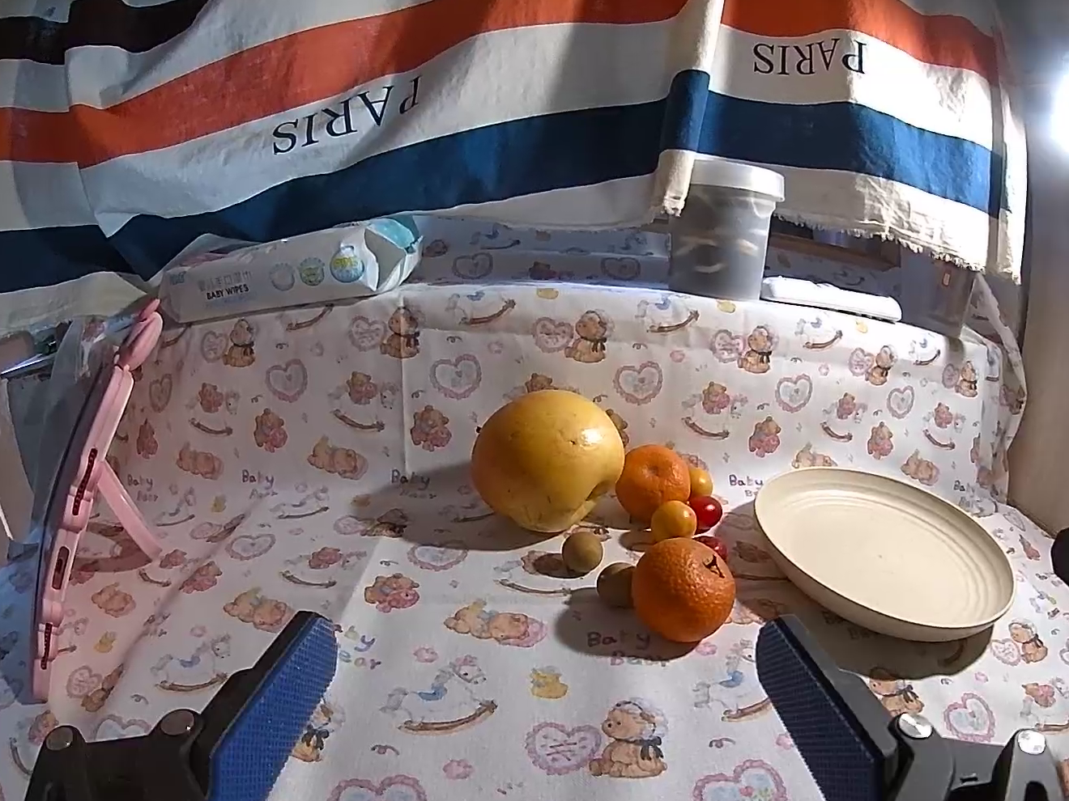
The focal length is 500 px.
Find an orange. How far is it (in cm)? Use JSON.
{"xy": [682, 587], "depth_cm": 20.8}
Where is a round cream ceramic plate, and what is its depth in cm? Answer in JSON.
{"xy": [879, 551], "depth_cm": 27.3}
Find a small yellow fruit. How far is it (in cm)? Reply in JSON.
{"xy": [673, 518], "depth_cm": 29.0}
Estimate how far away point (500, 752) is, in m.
0.168
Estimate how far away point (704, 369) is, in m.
0.352
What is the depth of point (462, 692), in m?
0.195
